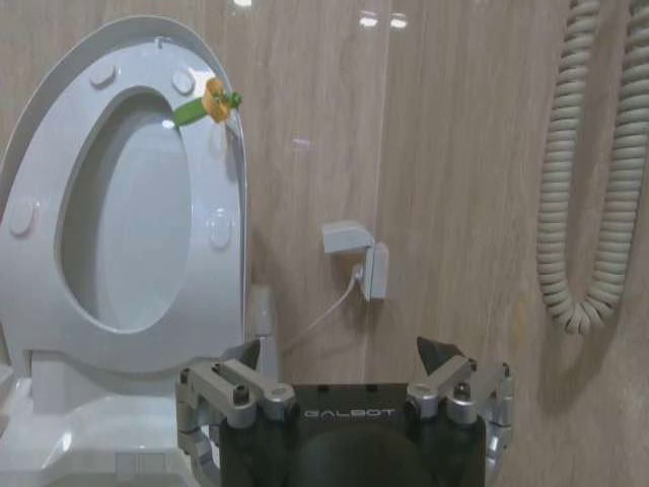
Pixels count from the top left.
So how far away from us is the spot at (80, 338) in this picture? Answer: 51.9 cm
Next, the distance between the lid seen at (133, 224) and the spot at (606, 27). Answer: 66.6 cm
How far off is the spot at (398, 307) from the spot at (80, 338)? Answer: 59.1 cm
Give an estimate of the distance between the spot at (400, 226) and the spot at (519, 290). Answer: 42.0 cm
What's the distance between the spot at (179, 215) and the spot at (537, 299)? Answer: 55.1 cm
